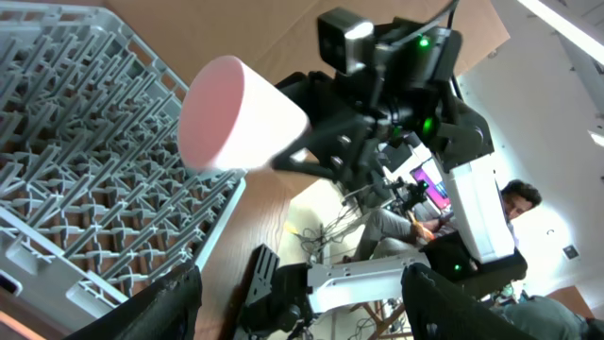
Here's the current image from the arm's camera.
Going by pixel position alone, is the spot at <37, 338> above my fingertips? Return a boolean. False.
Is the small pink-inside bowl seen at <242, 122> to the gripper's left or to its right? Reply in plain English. Horizontally, the small pink-inside bowl seen at <242, 122> is offset from the gripper to the left.
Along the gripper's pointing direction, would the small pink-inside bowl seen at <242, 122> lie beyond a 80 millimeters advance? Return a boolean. True
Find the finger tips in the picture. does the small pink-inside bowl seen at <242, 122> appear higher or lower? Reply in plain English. The small pink-inside bowl seen at <242, 122> is higher in the picture.
